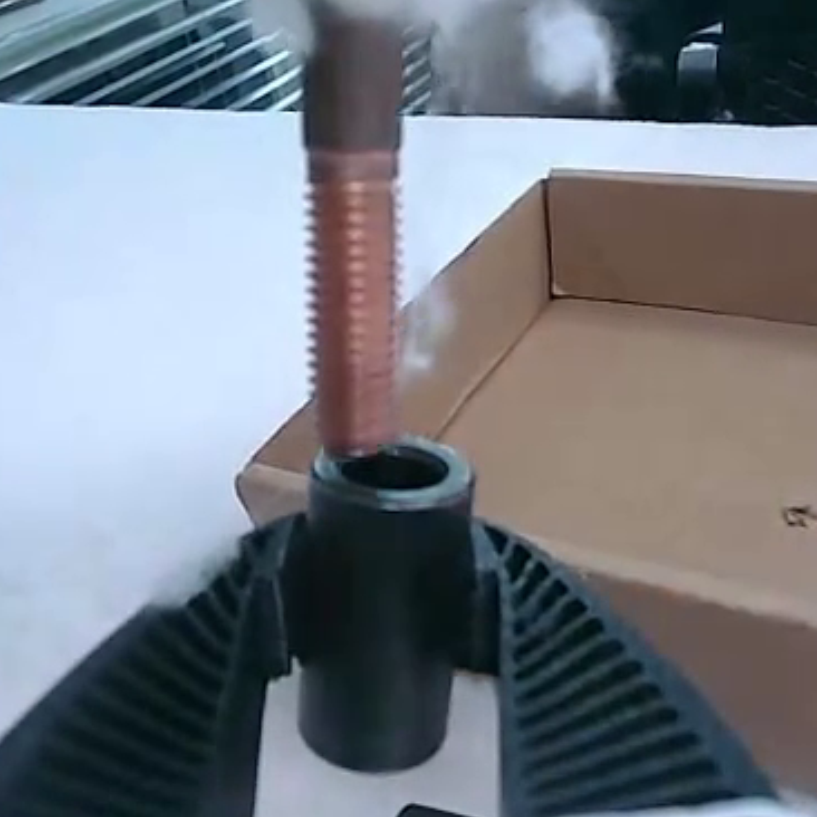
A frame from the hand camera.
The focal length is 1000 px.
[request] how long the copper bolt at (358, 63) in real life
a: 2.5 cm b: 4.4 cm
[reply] b
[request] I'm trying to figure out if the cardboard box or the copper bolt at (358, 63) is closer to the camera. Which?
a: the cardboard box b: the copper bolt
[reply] b
